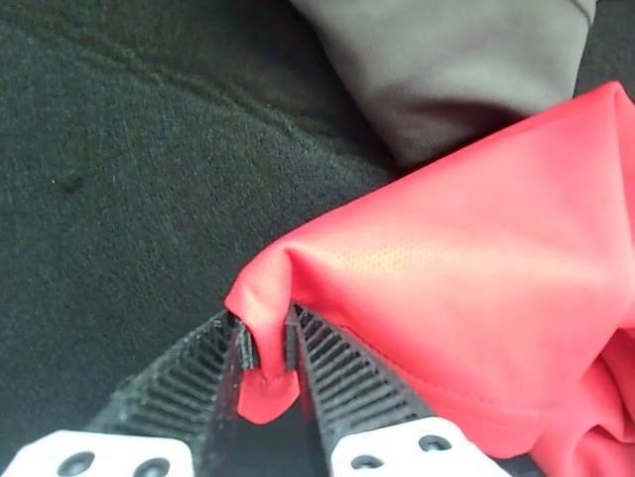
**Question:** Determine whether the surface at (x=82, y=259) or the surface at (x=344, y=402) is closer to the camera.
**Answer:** That would be the surface at (x=344, y=402).

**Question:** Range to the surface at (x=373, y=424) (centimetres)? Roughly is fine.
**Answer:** 8 centimetres from the camera.

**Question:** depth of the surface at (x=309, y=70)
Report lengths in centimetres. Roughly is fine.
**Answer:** Around 22 centimetres.

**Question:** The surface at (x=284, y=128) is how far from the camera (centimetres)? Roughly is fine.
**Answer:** That's 22 centimetres.

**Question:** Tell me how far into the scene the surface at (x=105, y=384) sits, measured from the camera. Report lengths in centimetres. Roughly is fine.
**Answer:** Approximately 22 centimetres.

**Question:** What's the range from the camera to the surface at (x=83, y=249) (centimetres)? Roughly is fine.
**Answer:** 23 centimetres or so.

